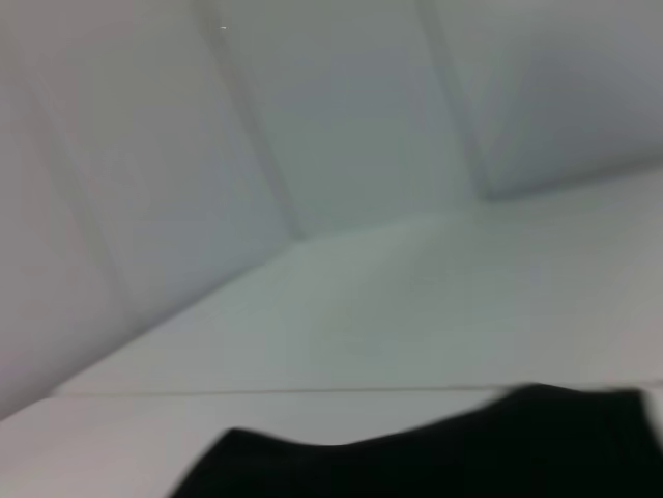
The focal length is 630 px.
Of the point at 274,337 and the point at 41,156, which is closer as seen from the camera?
the point at 274,337

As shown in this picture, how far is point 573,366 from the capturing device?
1.480 ft

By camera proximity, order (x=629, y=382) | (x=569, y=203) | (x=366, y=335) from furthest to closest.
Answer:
(x=569, y=203) → (x=366, y=335) → (x=629, y=382)

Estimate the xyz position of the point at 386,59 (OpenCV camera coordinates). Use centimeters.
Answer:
(8.1, -31.2, 103.2)

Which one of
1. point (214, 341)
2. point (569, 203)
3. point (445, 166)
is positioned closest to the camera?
point (214, 341)

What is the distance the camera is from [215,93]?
111.6 centimetres

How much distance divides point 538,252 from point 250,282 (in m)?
0.52

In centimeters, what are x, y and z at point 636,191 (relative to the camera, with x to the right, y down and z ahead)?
(40.9, -8.1, 86.6)

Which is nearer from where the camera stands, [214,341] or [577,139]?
[214,341]

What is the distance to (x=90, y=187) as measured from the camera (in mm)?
919

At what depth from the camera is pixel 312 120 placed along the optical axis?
3.780 ft

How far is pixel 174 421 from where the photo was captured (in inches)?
22.77

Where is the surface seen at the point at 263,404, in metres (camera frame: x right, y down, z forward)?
(-0.065, 0.136, 0.557)

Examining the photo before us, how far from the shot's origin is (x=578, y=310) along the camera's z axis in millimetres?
543

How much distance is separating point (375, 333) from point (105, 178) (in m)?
0.52

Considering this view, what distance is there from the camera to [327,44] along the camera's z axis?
1075 mm

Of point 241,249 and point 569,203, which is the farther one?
point 241,249

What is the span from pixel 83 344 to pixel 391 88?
0.62m

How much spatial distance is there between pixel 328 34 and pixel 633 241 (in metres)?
0.62

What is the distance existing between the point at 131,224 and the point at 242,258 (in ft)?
0.74

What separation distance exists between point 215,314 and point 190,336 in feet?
0.27

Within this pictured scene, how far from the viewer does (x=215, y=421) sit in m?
0.55

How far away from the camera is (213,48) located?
3.693 feet
